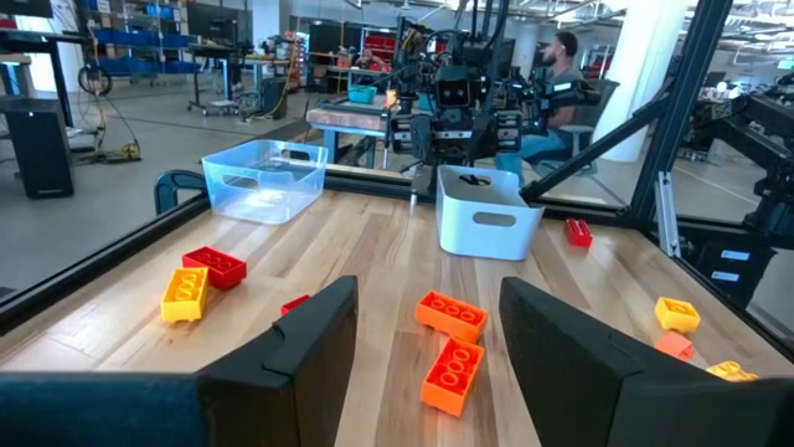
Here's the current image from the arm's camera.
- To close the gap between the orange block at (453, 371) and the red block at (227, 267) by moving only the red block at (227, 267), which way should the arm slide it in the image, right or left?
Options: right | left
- right
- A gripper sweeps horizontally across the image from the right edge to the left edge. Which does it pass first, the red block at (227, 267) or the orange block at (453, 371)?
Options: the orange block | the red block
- the orange block
